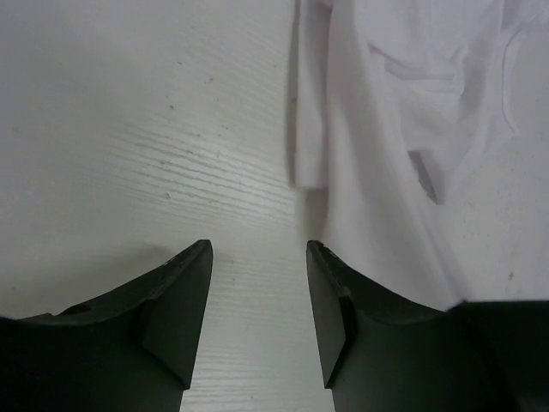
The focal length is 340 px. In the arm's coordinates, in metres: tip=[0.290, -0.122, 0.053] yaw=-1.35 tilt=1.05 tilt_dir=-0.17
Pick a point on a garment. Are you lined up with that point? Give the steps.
Garment: pixel (403, 81)
Spot straight below the gripper: (217, 244)
Offset right in the picture ≈ 0.159 m
Offset up in the picture ≈ 0.128 m
Picture right, in the arm's axes = (cos(yaw), sin(yaw)) = (cos(-1.35), sin(-1.35)) = (0.219, -0.976)
Picture up, in the arm's axes = (-sin(yaw), cos(yaw)) = (0.976, 0.219)
Move = offset right × picture right + offset up × picture up = 0.159 × (0.219, -0.976) + 0.128 × (0.976, 0.219) = (0.160, -0.127) m
Target = tip + move = (0.290, -0.122) + (0.160, -0.127) = (0.450, -0.249) m
Distance to move = √(0.160² + (-0.127)²) = 0.204 m
Lined up (within 0.02 m)? 0.204 ≥ 0.02, so no
